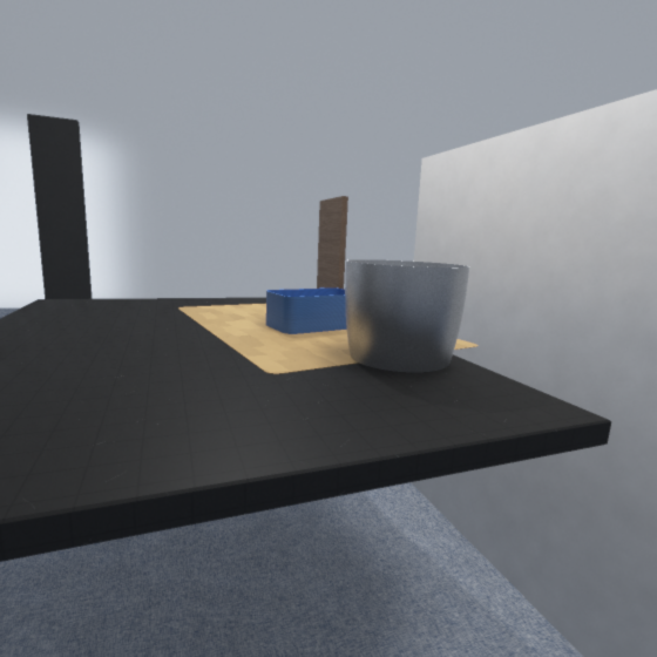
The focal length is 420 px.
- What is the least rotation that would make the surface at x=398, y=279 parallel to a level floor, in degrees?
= 89
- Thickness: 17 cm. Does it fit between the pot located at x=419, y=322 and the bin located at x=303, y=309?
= nope
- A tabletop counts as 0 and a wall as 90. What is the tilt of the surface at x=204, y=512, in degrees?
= 90
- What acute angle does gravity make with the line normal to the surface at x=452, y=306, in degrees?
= 87
